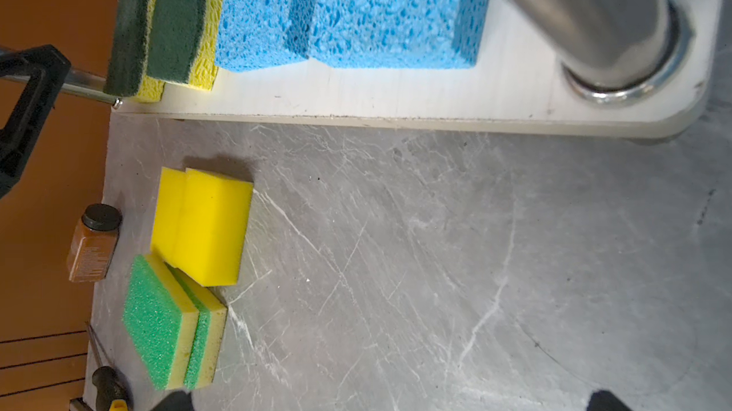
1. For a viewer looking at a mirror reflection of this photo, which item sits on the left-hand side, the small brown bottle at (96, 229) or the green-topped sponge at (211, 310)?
the green-topped sponge
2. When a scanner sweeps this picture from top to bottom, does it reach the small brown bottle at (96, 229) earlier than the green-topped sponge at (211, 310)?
yes
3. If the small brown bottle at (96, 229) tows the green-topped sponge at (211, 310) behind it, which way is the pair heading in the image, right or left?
left
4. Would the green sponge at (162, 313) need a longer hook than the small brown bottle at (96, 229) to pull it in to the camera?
no
